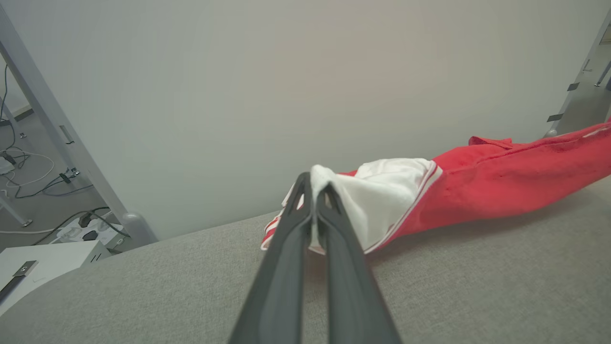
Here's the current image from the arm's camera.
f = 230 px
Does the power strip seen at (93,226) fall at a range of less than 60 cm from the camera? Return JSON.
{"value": false}
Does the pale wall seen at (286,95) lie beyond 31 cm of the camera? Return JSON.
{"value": true}
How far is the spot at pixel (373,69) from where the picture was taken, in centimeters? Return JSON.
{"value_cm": 43.9}
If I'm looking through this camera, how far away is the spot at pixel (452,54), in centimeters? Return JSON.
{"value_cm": 45.4}
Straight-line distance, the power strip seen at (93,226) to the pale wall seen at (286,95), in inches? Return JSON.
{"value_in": 34.9}
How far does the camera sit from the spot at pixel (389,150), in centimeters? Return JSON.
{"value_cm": 54.3}
